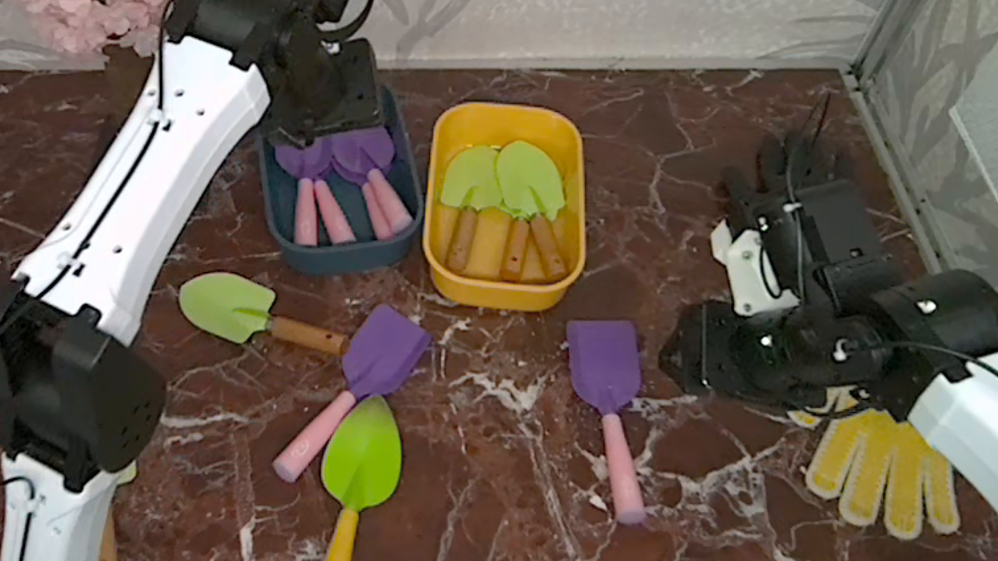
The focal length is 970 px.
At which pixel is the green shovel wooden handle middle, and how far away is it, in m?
(510, 164), 1.118 m
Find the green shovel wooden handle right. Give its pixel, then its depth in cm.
(541, 173), 111.2 cm
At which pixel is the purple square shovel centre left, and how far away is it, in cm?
(312, 166), 111.4 cm
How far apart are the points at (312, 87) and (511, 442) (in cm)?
43.0
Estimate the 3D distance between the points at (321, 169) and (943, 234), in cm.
72.6
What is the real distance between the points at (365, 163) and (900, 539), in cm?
63.3
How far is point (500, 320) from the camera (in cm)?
100.6
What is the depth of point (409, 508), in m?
0.88
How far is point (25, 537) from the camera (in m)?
0.59
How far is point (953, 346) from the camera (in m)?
0.52
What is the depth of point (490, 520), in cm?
87.2
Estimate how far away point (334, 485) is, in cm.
89.8
